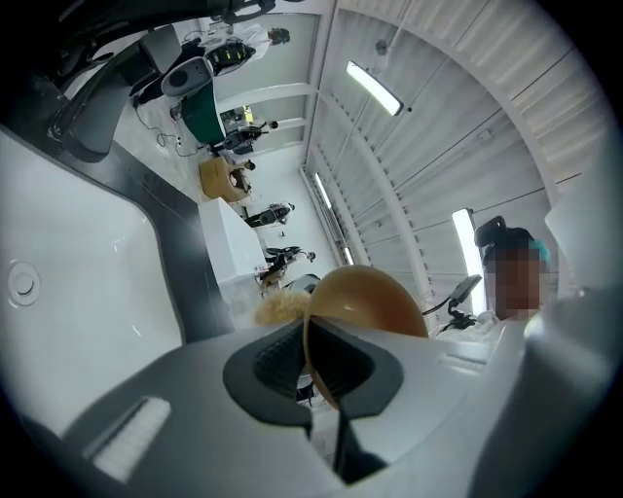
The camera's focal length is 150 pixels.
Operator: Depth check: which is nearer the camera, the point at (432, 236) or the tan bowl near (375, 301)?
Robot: I'd say the tan bowl near (375, 301).
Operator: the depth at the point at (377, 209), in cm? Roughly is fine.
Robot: That's 268 centimetres.
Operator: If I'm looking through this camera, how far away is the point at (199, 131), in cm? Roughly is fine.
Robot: Its depth is about 193 centimetres.
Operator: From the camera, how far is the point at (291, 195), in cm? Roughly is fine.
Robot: About 444 centimetres.
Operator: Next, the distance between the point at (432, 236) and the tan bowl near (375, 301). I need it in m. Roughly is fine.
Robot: I get 2.32 metres.
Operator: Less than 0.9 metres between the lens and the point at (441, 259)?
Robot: no
